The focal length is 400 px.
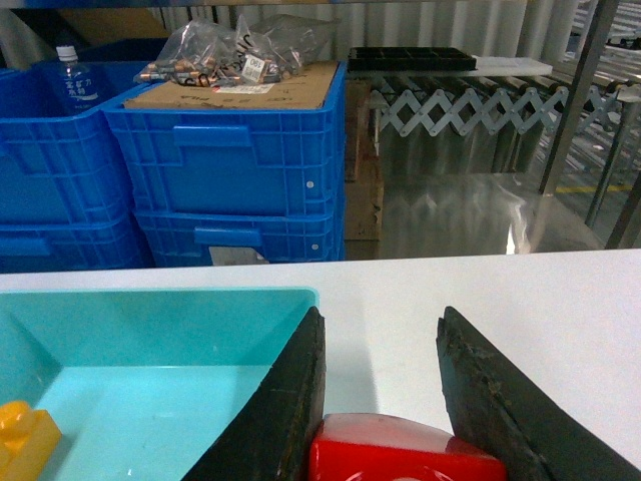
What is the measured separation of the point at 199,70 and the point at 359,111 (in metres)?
0.39

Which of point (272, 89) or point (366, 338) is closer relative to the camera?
point (366, 338)

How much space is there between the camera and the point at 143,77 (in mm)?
710

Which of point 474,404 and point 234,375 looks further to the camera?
point 234,375

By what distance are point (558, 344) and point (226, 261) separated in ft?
1.60

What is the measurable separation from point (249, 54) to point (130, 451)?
64.3cm

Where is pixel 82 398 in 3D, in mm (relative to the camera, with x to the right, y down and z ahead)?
(-243, 148, 399)

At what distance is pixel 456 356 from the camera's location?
8.7 centimetres

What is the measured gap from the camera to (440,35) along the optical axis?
1.89 metres

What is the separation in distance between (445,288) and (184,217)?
15.75 inches

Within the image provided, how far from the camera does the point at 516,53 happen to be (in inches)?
76.32

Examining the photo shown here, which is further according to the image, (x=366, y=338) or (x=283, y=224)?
(x=283, y=224)

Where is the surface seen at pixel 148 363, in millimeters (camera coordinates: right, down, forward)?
(-189, 121, 426)

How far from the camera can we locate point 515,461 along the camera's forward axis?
0.06 m

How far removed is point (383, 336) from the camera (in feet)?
1.54

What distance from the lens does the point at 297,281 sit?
0.56m

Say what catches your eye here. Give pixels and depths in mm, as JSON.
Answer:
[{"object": "red block", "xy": [401, 461], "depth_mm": 64}]

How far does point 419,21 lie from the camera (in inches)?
71.83
